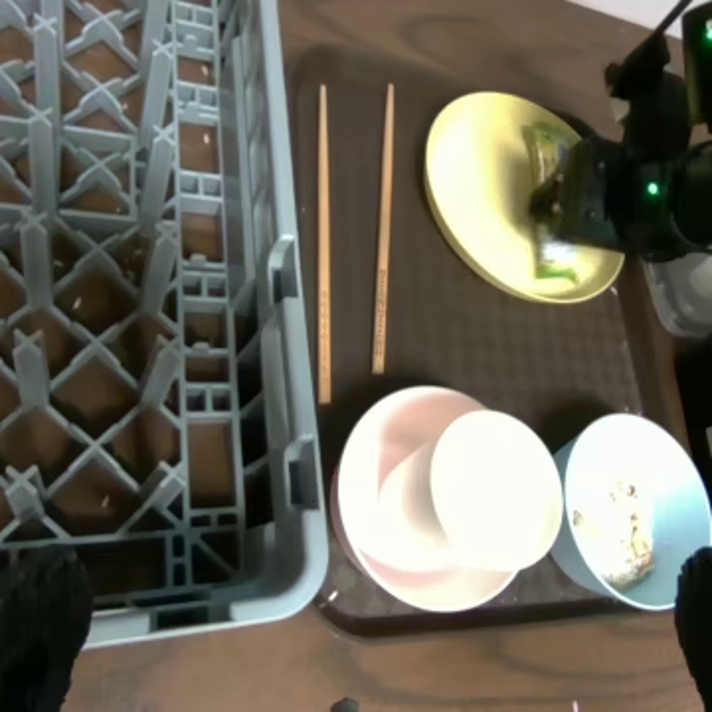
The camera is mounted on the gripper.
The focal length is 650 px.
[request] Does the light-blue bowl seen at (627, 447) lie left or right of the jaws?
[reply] Right
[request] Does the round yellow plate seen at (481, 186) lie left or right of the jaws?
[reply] Right
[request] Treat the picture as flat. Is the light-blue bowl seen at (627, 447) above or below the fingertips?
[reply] Above
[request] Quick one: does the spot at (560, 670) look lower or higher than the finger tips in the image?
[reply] Lower
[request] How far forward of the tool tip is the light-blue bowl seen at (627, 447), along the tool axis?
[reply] 0.30 metres
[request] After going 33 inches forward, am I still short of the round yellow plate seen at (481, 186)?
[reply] Nope
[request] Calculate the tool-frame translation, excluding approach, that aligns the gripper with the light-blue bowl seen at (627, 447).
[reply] Right by 0.17 metres, then down by 0.18 metres
